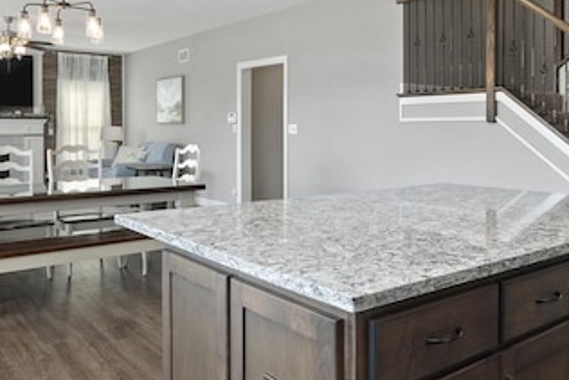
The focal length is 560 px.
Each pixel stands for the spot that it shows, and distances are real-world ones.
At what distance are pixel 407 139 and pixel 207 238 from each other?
400 centimetres

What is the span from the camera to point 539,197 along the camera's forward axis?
2359 mm

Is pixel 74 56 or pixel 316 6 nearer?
pixel 316 6

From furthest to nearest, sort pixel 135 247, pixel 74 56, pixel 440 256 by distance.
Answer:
pixel 74 56 → pixel 135 247 → pixel 440 256

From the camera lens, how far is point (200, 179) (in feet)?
28.3

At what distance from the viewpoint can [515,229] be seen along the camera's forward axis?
1.63m

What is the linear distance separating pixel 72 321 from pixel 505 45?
16.7 ft

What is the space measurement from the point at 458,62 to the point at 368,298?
16.7ft

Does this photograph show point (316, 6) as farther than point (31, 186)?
Yes

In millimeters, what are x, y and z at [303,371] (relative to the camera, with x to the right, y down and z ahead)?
(44, 377, 1227)

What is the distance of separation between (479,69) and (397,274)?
509 cm

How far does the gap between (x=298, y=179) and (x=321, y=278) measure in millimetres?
5611

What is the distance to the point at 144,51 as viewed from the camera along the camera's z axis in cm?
1012

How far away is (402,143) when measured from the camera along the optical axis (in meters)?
5.31

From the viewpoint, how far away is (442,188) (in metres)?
2.72

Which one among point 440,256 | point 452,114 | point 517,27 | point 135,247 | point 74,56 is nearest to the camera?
point 440,256

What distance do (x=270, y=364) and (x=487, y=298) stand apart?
52 cm

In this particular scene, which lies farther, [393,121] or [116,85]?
[116,85]

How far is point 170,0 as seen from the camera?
6466 mm

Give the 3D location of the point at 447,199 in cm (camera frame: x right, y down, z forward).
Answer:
(68, 3, 231)

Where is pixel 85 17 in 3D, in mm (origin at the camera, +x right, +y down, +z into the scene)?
(-2616, -2306, 7464)

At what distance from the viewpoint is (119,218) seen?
191cm

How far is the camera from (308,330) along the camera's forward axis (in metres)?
1.19
